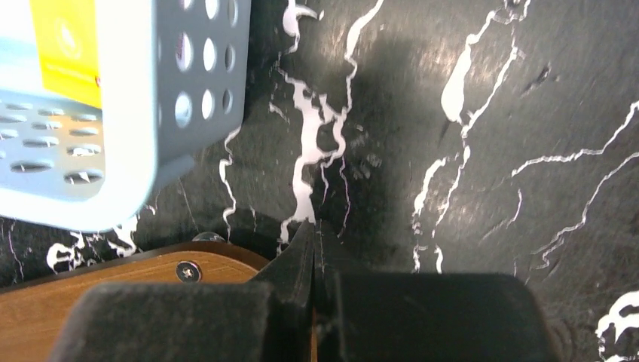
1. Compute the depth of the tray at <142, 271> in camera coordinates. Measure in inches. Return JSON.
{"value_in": 6.0}
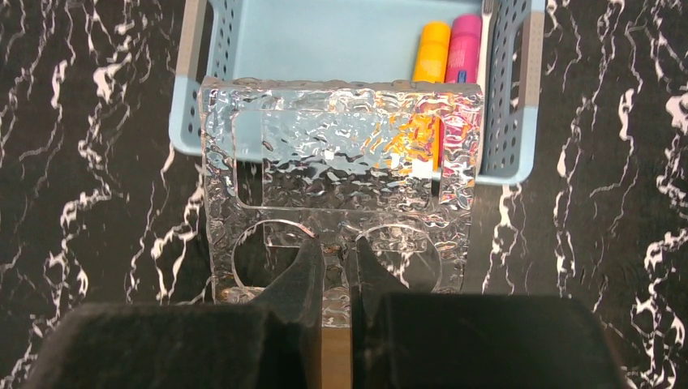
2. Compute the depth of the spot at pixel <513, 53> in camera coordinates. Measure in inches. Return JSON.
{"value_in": 12.1}
